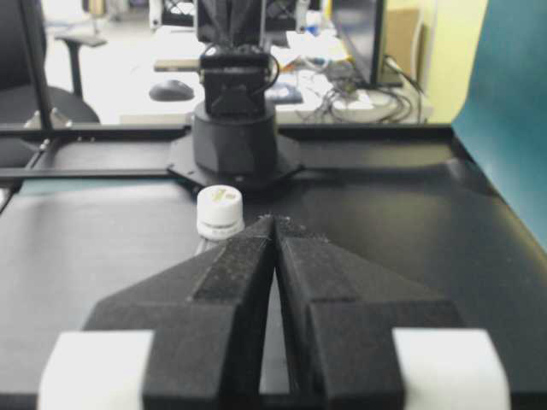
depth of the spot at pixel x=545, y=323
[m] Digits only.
0.556
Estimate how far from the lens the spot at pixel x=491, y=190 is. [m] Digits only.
0.800
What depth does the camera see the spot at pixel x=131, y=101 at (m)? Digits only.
1.214
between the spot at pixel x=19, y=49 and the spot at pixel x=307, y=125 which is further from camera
spot at pixel x=19, y=49
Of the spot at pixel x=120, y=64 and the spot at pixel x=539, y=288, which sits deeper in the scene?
spot at pixel x=120, y=64
